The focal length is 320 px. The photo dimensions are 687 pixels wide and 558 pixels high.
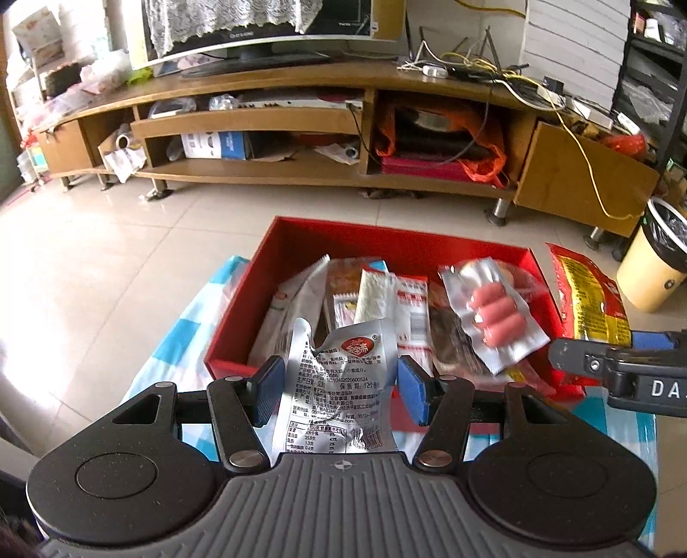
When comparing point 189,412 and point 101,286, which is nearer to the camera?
point 189,412

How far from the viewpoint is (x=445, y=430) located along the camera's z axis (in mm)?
71

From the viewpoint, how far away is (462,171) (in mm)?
736

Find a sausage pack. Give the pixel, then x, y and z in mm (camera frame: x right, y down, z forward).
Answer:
[494, 318], at (120, 22, 234)

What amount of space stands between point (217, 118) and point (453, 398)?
837 millimetres

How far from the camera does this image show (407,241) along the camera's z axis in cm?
32.4

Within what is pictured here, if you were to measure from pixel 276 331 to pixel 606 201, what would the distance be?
0.868 metres

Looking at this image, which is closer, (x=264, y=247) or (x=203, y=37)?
(x=264, y=247)

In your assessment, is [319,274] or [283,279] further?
[283,279]

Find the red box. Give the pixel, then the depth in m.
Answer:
(301, 241), 0.338 m

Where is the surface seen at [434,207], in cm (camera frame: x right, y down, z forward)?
(27.3, -24.9, 91.1)

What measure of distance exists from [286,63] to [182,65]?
1.797 ft

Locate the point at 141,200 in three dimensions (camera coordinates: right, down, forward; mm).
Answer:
(-724, -326, 965)

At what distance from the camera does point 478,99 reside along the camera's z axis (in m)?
0.587

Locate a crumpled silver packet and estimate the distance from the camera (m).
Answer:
(339, 382), 0.140 m

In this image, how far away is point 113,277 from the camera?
28.46 inches

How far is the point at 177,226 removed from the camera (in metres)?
0.853

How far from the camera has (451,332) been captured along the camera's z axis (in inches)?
9.54

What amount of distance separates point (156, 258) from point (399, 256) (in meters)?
0.709

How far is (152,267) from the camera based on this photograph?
0.743 m
